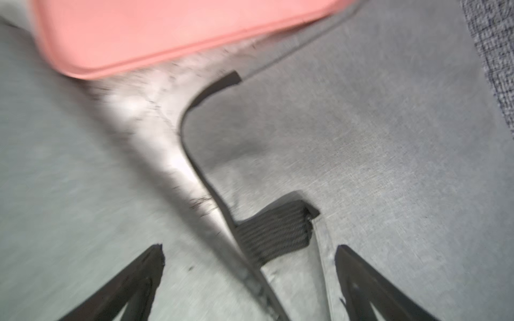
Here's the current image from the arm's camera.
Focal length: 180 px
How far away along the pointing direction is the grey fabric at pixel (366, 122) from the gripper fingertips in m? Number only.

0.100

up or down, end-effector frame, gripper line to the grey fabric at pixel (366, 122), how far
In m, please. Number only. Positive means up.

0.042

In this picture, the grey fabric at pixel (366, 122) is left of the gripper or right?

right

